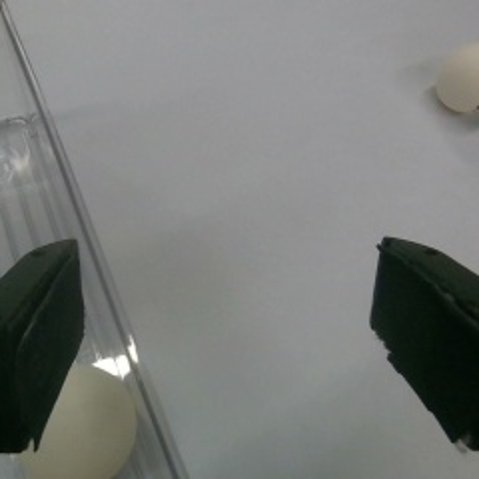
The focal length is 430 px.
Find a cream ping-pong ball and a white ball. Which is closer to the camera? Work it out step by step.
Cream ping-pong ball: at (478, 72), depth ≈ 24.3 cm
White ball: at (90, 432), depth ≈ 13.4 cm
Compare the depths: 13.4 < 24.3
Answer: white ball
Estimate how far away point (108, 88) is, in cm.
25.0
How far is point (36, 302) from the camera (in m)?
0.076
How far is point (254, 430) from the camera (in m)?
0.176
